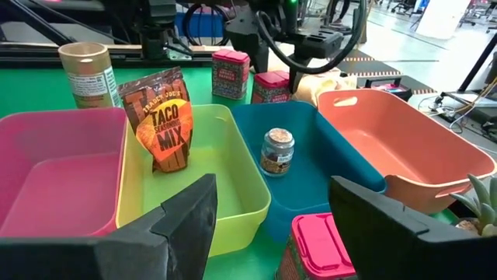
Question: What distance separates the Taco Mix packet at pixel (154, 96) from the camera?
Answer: Looks like 25.9 cm.

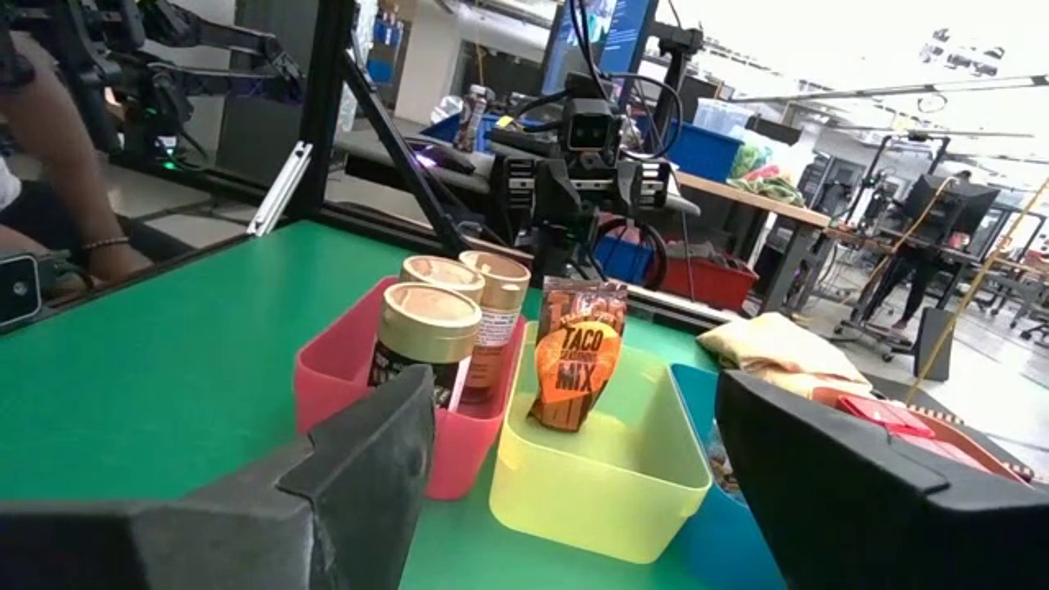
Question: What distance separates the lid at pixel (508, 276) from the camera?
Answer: Looks like 44.4 cm.

